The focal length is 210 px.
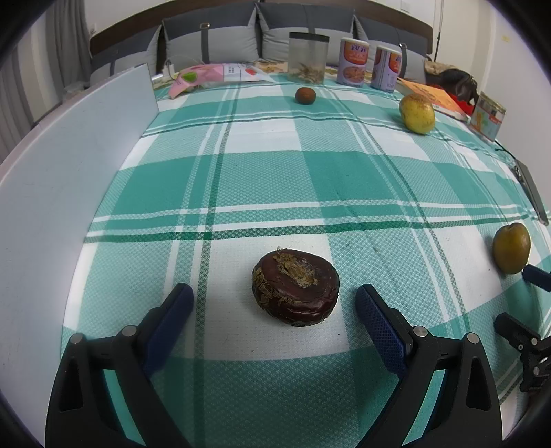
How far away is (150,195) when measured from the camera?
0.539ft

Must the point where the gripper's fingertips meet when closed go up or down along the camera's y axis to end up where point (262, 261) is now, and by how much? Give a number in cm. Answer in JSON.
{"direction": "up", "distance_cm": 1.8}

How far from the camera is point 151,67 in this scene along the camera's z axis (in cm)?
83.5

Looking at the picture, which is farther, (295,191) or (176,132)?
(176,132)

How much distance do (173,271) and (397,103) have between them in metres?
0.487

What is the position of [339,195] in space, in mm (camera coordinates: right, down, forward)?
(53, -26, 160)

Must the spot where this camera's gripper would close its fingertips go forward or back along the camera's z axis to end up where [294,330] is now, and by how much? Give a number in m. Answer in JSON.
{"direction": "back", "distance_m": 0.029}

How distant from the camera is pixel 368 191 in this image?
0.164 metres

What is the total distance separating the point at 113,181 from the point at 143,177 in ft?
0.144

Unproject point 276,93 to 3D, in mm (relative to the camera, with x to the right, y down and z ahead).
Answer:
(7, -231, 315)

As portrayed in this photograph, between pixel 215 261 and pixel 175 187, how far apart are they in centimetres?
8.5

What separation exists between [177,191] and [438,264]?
0.215 metres

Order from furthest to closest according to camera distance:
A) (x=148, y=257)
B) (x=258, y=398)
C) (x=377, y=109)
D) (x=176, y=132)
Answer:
(x=377, y=109), (x=176, y=132), (x=148, y=257), (x=258, y=398)

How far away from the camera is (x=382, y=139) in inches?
8.81

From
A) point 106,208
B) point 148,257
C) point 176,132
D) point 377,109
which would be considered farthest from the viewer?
point 377,109

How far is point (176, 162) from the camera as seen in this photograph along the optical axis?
0.193 metres

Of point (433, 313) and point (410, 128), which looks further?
point (410, 128)

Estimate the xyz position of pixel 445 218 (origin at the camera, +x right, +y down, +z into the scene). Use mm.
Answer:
(158, -9, 147)

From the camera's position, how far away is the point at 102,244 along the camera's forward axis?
133mm

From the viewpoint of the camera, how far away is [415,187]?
0.557 feet

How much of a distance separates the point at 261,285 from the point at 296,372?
0.049 meters

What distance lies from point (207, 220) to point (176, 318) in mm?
76

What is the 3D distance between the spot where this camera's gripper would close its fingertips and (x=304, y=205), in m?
0.061

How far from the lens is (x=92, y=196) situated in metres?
0.147

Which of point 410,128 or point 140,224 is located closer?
point 140,224

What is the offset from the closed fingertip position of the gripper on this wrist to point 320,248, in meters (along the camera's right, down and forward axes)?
(0.031, -0.022, 0.002)

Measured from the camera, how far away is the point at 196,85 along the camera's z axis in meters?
0.344
